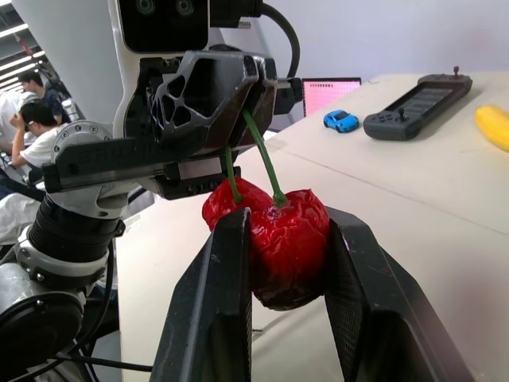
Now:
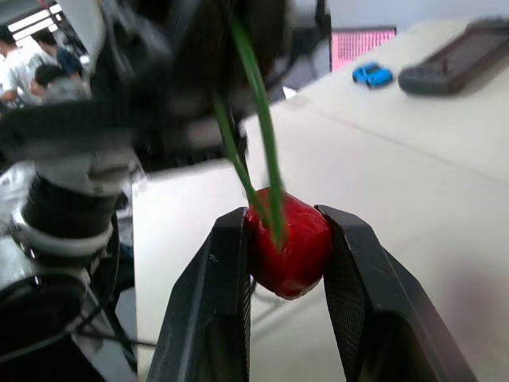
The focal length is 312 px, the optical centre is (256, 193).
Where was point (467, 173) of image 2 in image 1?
[425, 206]
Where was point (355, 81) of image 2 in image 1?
[326, 126]
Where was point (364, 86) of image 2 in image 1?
[334, 130]
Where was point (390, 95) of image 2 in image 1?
[357, 139]
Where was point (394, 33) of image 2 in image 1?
[359, 83]
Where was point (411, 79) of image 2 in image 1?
[374, 125]
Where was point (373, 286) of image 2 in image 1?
on the gripper
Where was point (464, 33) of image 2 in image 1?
[417, 86]
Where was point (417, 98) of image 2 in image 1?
[380, 141]
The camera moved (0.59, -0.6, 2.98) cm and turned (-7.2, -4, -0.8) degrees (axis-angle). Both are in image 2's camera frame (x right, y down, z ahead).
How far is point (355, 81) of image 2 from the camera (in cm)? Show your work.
Match in image 1: (326, 126)
Lens distortion: small
Without the rotation = (326, 126) rotated by (7.2, 4, 0.8) degrees = (354, 83)
Parallax in y = 83 − 81 = 2 px, too small to triangulate
Depth by eye ≈ 60.8 cm
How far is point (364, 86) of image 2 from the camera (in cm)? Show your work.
Match in image 1: (334, 130)
Lens distortion: small
Without the rotation = (334, 130) rotated by (7.2, 4, 0.8) degrees = (362, 87)
Parallax in x = 362 − 364 = -2 px, too small to triangulate
Depth by eye ≈ 57.7 cm
